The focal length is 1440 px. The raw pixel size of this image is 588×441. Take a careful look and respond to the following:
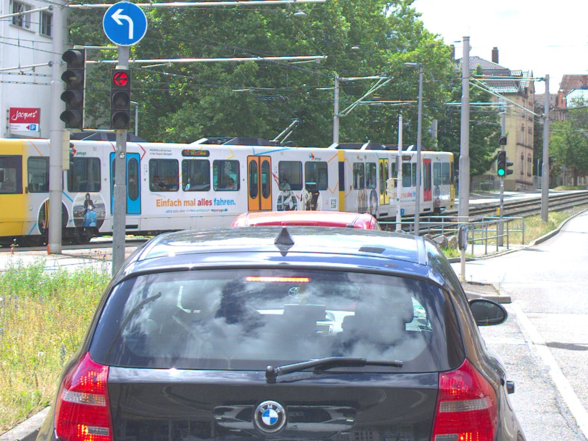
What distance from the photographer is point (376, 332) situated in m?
5.75

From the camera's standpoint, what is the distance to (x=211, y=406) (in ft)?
14.5

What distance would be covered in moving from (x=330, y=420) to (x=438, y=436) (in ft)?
1.11

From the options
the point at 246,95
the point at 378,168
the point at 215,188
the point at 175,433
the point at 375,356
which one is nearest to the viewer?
the point at 175,433

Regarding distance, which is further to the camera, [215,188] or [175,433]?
[215,188]

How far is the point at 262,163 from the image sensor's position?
53751 millimetres

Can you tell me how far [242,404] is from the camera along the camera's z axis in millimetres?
4357

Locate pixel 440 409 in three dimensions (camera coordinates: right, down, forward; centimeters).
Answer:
(44, 57, 436)

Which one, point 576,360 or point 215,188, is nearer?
point 576,360

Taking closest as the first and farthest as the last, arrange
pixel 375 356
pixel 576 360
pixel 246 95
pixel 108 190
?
pixel 375 356 < pixel 576 360 < pixel 108 190 < pixel 246 95

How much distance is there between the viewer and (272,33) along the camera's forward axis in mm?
72483

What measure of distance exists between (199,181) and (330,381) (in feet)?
153

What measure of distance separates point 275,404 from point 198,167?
4674cm

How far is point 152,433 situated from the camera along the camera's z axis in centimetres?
445

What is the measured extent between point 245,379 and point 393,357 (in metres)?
0.71

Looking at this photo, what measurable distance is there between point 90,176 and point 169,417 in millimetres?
42713

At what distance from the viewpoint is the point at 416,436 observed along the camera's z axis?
14.3 ft

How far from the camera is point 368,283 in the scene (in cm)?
460

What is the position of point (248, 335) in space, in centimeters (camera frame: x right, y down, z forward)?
(-18, 45, 568)

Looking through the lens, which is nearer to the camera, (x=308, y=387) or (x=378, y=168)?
(x=308, y=387)

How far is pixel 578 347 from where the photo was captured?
1580 cm

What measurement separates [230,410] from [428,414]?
597 millimetres

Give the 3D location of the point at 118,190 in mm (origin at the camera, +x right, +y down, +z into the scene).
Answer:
(-5824, -991, 47676)
